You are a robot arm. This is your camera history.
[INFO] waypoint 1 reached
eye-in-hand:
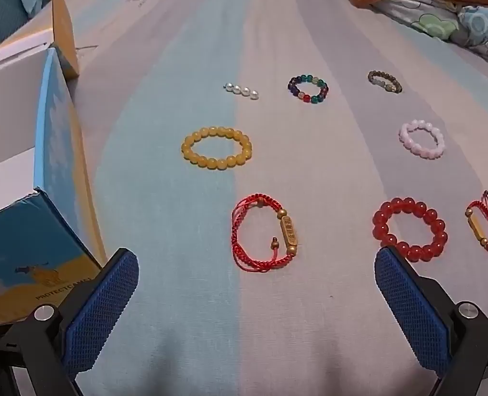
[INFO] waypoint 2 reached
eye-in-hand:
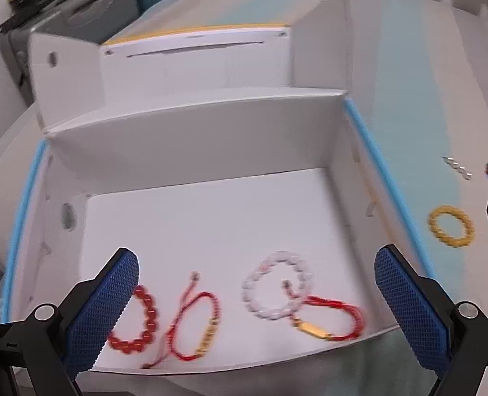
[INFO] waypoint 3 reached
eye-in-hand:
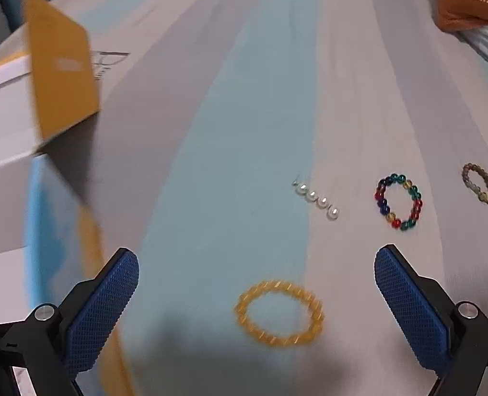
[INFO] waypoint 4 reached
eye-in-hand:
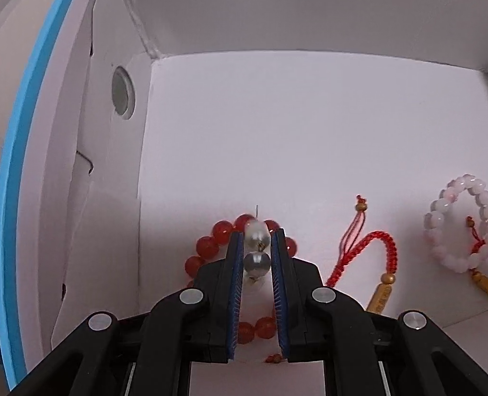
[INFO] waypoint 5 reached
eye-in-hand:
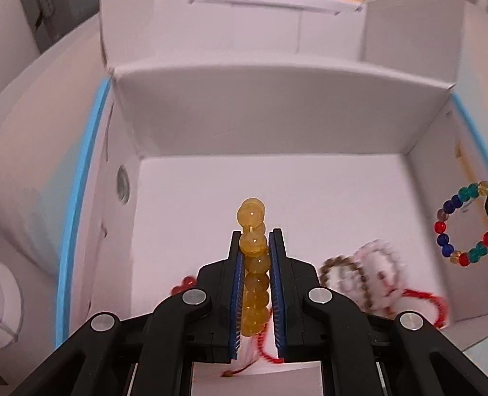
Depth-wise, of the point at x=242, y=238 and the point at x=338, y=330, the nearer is the point at x=338, y=330.
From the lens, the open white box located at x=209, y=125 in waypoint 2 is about 0.299 meters away.
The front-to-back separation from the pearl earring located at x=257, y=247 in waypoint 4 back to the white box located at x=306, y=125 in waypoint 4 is 0.072 meters.
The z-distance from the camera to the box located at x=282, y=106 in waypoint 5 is 0.257 meters.
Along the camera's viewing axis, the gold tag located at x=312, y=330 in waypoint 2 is 0.265 meters out.
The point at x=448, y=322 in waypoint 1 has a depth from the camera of 0.061 meters.
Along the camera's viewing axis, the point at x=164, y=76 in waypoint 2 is 0.463 meters out.
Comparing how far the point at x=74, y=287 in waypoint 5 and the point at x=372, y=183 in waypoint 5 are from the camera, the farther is the point at x=372, y=183 in waypoint 5.
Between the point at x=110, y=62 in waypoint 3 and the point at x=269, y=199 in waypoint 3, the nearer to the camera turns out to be the point at x=269, y=199 in waypoint 3.
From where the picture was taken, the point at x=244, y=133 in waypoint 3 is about 0.340 meters away.
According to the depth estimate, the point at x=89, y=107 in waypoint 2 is 0.393 meters from the camera.
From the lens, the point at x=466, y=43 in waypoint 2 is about 0.646 meters away.
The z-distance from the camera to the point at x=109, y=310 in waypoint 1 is 0.087 meters.
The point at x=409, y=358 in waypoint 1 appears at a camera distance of 0.170 meters.
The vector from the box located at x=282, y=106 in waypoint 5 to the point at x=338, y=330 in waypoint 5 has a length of 0.225 meters.
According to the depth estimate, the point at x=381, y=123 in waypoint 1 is 0.338 meters from the camera.
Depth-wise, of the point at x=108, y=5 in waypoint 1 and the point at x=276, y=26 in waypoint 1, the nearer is the point at x=276, y=26 in waypoint 1.
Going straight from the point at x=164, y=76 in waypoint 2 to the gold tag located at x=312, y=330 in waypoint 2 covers 0.443 meters.
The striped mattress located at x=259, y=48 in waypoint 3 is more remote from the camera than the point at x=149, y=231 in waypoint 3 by 0.185 meters.
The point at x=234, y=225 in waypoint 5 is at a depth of 0.280 meters.
